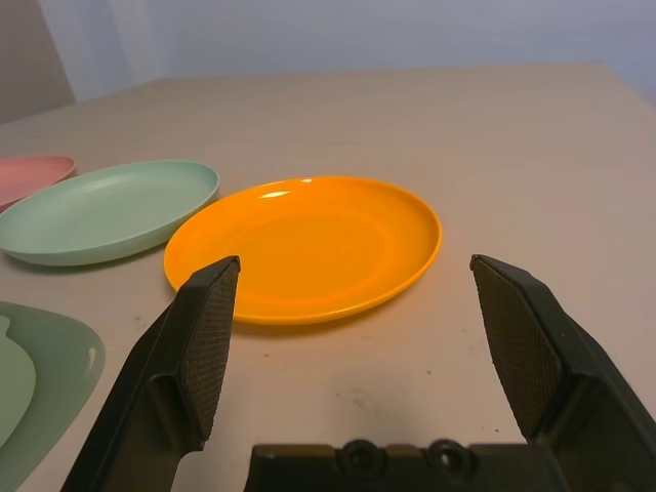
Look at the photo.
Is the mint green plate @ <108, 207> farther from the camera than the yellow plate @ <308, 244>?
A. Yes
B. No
A
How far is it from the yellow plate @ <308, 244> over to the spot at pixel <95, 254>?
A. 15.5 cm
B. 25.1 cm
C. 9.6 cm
A
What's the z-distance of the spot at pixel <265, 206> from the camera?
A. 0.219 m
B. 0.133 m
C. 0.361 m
C
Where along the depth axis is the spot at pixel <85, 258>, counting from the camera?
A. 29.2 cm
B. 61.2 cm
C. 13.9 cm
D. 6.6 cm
A
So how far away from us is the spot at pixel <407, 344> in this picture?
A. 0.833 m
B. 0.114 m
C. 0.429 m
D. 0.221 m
D
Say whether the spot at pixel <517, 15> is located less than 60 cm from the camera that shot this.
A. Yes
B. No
B
